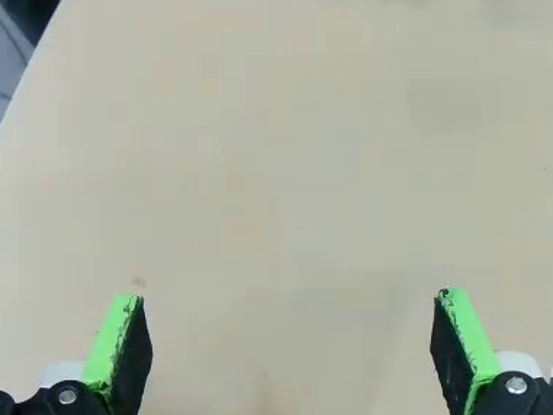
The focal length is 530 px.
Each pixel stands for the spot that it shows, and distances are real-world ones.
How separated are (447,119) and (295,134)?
157mm

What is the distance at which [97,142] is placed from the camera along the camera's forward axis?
479 mm

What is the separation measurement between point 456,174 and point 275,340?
23.6 cm

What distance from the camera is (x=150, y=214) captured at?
47.0cm

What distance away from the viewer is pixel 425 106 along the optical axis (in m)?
0.51

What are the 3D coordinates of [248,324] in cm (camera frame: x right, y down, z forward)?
(-2.5, 10.3, 45.7)

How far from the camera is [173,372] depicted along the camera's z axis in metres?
0.45

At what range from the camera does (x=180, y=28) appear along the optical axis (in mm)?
506

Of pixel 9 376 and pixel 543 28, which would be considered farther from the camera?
pixel 543 28

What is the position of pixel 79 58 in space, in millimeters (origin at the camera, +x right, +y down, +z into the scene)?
(-202, -148, 493)

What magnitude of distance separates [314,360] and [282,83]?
0.861ft

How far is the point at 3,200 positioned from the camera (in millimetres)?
463

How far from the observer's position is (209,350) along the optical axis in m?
0.45

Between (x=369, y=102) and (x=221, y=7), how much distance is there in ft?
0.59

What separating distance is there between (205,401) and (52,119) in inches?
11.86

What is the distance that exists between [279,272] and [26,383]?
10.26 inches

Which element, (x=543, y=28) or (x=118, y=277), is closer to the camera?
(x=118, y=277)

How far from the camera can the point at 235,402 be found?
1.455 feet

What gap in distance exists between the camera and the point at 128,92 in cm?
49.0

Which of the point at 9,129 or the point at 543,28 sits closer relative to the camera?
the point at 9,129

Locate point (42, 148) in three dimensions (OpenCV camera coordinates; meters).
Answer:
(-0.227, -0.054, 0.474)
